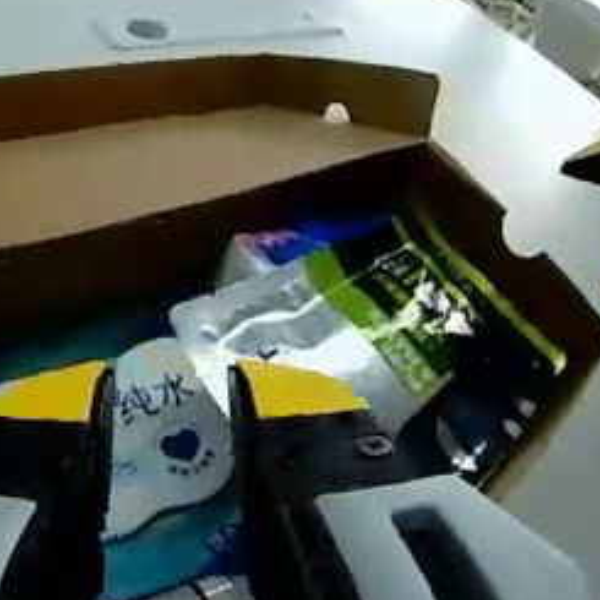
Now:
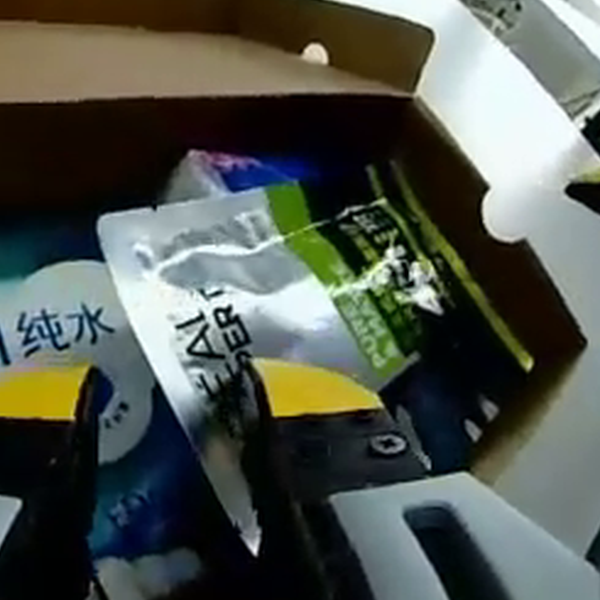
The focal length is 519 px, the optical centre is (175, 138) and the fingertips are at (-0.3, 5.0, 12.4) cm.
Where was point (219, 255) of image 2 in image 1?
[271, 323]
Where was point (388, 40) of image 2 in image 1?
[398, 93]
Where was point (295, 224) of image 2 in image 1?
[332, 282]
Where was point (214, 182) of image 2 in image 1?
[260, 259]
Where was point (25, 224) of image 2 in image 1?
[106, 316]
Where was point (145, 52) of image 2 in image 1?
[183, 144]
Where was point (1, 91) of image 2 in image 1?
[67, 217]
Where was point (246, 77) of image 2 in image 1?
[274, 157]
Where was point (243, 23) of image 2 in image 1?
[270, 91]
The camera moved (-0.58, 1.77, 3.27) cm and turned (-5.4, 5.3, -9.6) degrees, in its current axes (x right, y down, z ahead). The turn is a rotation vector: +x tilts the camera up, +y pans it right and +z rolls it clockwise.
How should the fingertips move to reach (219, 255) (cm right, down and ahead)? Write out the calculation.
Same point in image 1: (271, 323)
Lens distortion: too large to triangulate
Depth by eye: about 14.5 cm
Right of the camera = (x - centre x) * depth / focal length = (219 - 175) * 14.5 / 519 = 1.2 cm
Down from the camera = (y - centre y) * depth / focal length = (255 - 138) * 14.5 / 519 = 3.3 cm
From the fingertips = (right, down, depth) - fingertips = (1.2, 3.3, 14.5) - (-0.3, 5.0, 12.4) = (1.5, -1.7, 2.1) cm
Would closing now pinch that exact spot? no
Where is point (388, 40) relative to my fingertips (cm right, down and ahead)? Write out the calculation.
Same point in image 1: (398, 93)
Lens distortion: too large to triangulate
Depth by eye: about 25.9 cm
Right of the camera: about 11.5 cm
Down from the camera: about -5.2 cm
From the fingertips = (right, down, depth) - fingertips = (11.5, -5.2, 25.9) - (-0.3, 5.0, 12.4) = (11.8, -10.2, 13.5) cm
Would closing now pinch that exact spot? no
